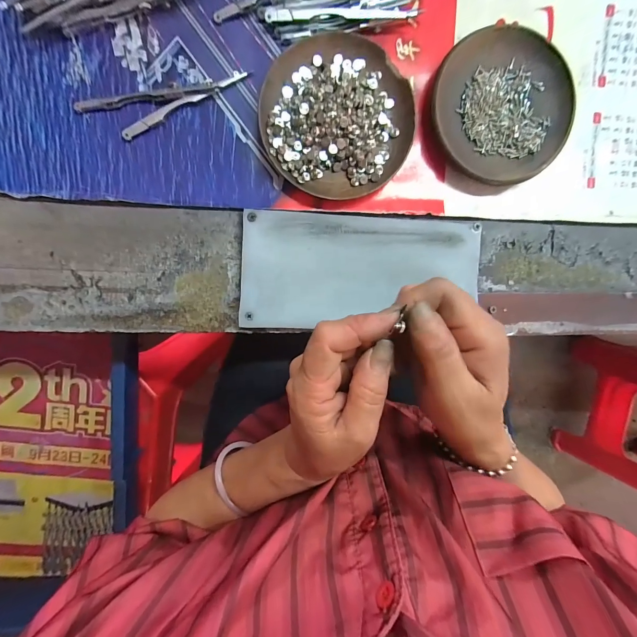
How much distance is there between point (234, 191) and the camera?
0.833 ft

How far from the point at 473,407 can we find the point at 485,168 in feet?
0.643

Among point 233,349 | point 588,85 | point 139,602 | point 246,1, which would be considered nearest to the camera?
point 139,602

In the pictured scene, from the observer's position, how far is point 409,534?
0.687ft

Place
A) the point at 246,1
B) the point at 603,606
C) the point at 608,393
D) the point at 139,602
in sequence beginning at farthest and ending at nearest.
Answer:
the point at 608,393, the point at 246,1, the point at 139,602, the point at 603,606

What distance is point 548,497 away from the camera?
28.6 centimetres

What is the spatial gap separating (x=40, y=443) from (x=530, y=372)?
1.198m

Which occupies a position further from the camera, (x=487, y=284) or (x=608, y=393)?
(x=608, y=393)

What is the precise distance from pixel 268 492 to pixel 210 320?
0.142 meters

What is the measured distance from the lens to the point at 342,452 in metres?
0.192

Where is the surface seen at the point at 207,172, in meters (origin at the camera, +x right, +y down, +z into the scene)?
(-0.087, -0.115, 0.252)

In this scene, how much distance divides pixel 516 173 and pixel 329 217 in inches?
6.14

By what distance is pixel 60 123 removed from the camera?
0.789 ft

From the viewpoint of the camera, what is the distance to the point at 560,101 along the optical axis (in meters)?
0.255

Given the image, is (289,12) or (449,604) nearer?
(449,604)

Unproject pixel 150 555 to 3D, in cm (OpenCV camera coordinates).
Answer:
(-12.0, 16.9, 22.9)

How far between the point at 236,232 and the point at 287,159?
0.069m

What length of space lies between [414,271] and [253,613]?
0.800 ft

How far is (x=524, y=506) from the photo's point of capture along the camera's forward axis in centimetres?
20.9

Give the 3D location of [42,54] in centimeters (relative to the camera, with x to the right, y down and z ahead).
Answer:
(-20.2, -19.3, 23.4)

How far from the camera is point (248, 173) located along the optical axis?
254mm

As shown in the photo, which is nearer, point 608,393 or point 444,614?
point 444,614

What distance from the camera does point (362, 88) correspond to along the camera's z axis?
238 millimetres
